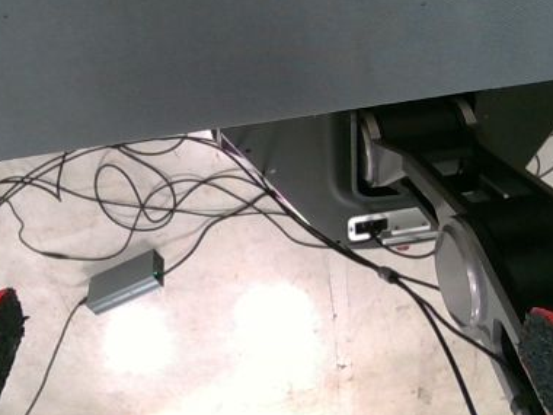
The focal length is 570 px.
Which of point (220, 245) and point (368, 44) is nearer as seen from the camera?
point (368, 44)

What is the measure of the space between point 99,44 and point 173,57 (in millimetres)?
29

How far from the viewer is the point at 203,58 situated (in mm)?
217

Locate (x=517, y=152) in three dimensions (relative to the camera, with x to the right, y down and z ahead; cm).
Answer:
(39.6, -9.3, 97.3)

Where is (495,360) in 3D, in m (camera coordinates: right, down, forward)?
(0.193, 0.135, 0.527)

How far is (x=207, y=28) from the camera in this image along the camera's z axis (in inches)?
8.25

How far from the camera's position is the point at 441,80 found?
0.240 meters

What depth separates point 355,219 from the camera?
101.7 cm

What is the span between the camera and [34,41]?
0.662ft

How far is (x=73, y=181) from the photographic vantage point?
1251 mm

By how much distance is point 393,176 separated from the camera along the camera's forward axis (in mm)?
848

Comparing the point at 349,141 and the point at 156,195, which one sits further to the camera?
the point at 156,195

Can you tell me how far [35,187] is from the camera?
1249mm

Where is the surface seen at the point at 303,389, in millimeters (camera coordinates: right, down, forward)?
(83, 585, 1866)

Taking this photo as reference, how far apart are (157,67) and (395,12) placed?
9.3 centimetres

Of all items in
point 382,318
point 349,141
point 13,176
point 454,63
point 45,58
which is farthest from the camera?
point 382,318

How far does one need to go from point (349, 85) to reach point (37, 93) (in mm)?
126

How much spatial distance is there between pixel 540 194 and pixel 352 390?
139.8 centimetres

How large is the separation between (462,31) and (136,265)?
4.126 ft

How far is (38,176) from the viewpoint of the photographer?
1.226 meters

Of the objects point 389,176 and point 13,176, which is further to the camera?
point 13,176

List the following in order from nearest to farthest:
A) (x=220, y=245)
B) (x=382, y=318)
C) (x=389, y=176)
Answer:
(x=389, y=176), (x=220, y=245), (x=382, y=318)

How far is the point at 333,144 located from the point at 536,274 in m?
0.449
